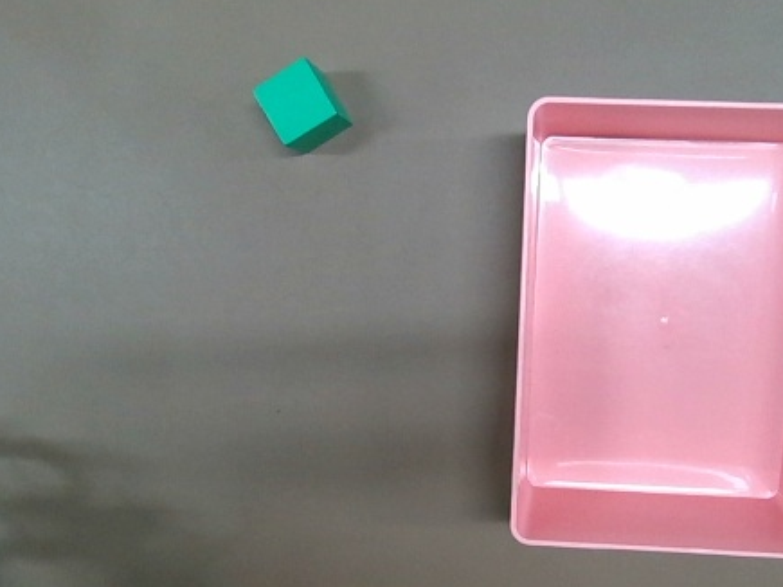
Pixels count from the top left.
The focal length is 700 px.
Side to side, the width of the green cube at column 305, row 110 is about 2.1 inches.
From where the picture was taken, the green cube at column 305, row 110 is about 20.8 inches away.
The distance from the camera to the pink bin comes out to 22.6 inches.
